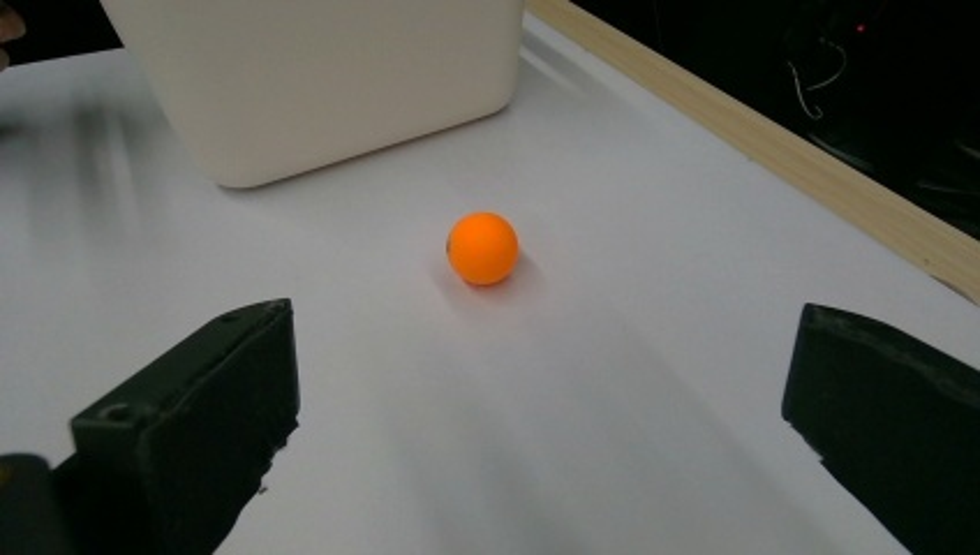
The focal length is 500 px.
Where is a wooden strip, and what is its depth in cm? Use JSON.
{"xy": [812, 163], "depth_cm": 39.2}
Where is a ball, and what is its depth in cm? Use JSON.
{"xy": [484, 246], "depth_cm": 26.6}
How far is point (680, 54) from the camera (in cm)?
131.8
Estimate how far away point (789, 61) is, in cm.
125.3
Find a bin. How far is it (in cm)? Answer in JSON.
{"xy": [324, 79], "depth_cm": 30.6}
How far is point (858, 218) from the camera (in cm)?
34.2
